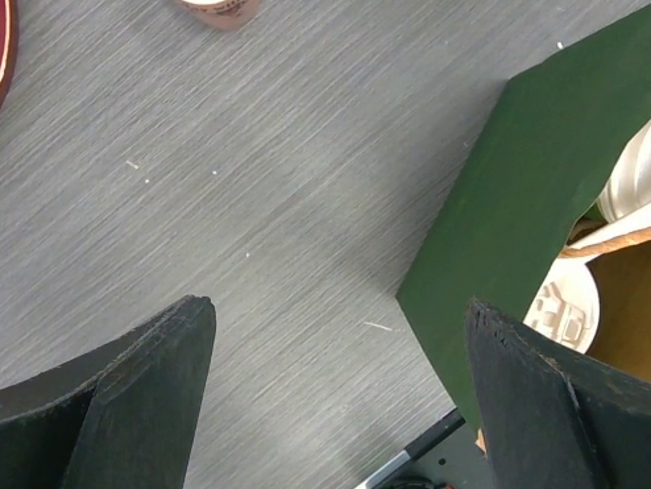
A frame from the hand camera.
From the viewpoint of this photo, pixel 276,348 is 44.3 cm away.
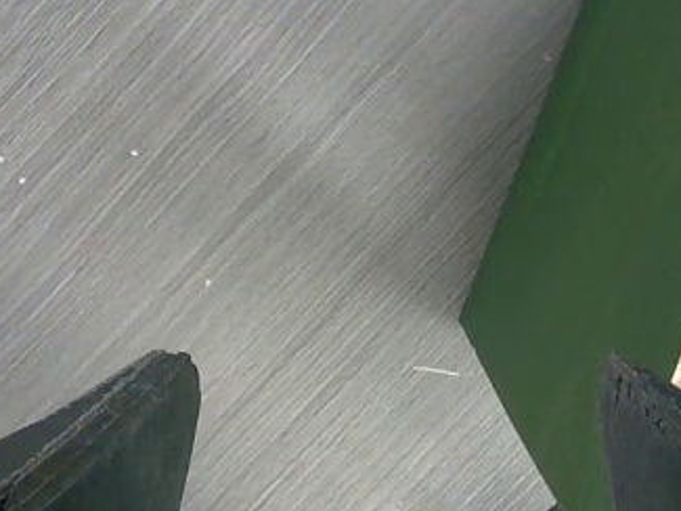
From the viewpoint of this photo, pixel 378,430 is 43.2 cm away.
